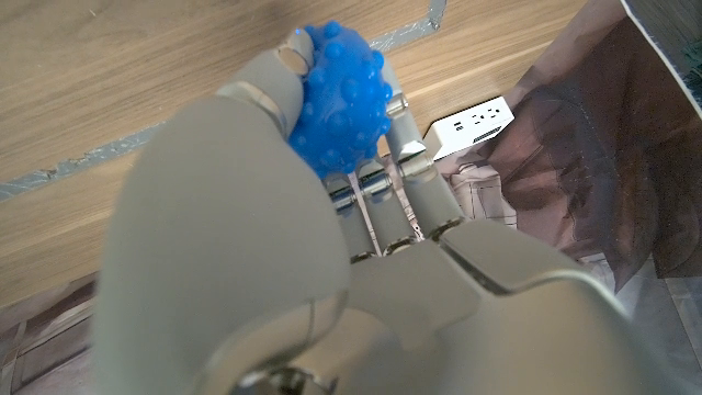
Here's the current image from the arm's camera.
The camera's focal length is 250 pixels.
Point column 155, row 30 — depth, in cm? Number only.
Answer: 15.7
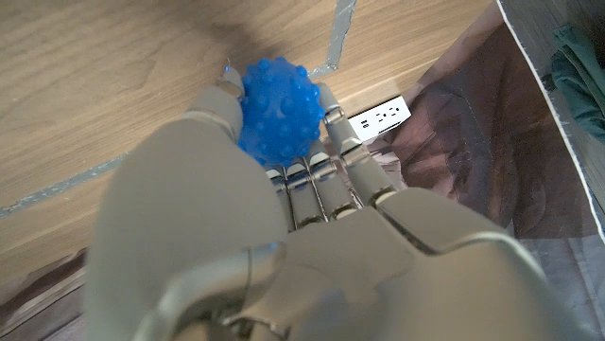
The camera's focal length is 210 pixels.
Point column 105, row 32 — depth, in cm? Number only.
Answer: 11.0
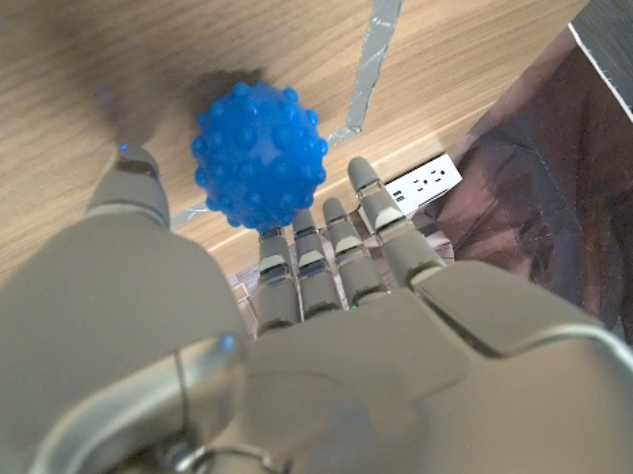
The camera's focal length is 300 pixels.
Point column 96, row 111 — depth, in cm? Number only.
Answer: 11.3
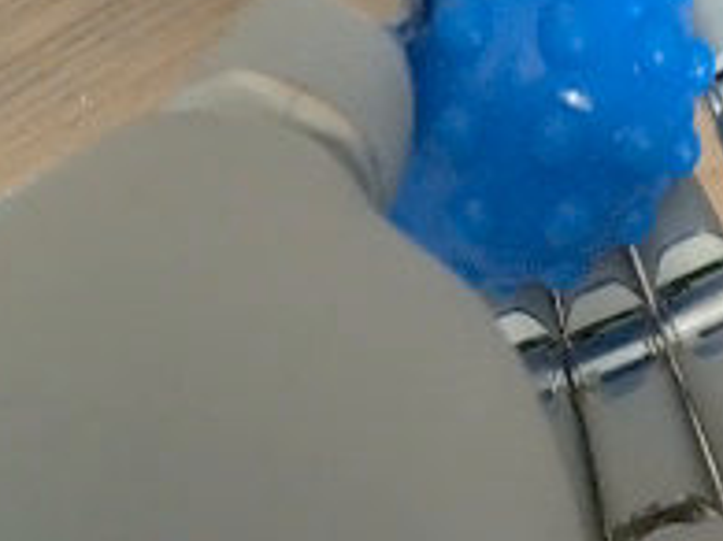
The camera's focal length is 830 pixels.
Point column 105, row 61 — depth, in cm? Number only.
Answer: 24.9
